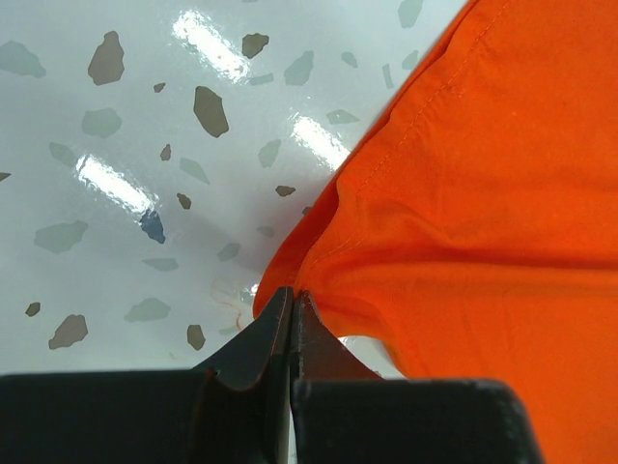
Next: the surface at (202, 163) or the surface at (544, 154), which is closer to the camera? surface at (202, 163)
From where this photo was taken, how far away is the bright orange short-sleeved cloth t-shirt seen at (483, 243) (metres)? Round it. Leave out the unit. 0.20
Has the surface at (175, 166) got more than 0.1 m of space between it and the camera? yes
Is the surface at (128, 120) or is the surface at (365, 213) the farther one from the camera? surface at (365, 213)
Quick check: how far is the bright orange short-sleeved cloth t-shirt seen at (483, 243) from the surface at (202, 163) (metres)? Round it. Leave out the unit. 0.15
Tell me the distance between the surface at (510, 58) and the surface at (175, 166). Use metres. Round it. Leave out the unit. 0.17
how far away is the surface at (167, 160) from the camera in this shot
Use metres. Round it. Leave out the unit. 0.16
